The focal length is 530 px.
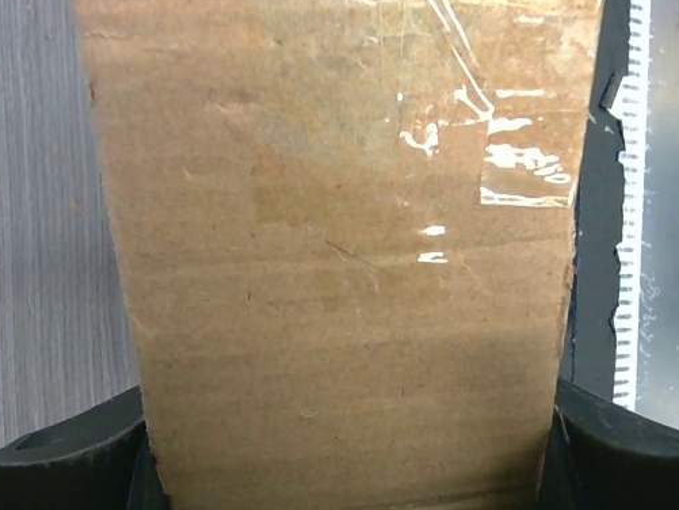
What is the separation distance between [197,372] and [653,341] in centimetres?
46.2

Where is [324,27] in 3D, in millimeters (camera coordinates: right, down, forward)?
(-2, -27, 65)

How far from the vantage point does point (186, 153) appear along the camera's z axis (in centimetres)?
6.7

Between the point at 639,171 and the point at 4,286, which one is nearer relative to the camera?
the point at 4,286

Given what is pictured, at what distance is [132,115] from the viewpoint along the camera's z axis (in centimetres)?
6.6

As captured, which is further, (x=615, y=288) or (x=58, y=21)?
(x=615, y=288)

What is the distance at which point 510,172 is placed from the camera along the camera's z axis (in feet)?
0.231

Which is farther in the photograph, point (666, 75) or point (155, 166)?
point (666, 75)

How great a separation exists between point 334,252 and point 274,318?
0.039ft

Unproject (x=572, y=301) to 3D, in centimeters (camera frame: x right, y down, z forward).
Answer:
(18.5, 3.7, 40.8)

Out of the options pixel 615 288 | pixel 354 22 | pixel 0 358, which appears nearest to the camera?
pixel 354 22

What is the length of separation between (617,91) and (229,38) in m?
0.437

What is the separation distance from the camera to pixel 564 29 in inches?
2.65

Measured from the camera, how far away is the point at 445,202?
0.070 m

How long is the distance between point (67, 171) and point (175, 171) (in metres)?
0.287

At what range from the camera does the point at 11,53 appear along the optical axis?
0.310 m

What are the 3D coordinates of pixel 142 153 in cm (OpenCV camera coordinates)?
(-2.4, -1.2, 6.7)

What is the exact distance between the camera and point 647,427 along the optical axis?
0.080 meters

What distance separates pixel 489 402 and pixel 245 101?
0.054 meters

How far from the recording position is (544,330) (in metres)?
0.077

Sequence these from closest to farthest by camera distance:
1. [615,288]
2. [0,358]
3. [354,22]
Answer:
1. [354,22]
2. [0,358]
3. [615,288]

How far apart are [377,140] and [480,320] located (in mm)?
29

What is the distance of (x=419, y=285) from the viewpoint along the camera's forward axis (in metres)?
0.072
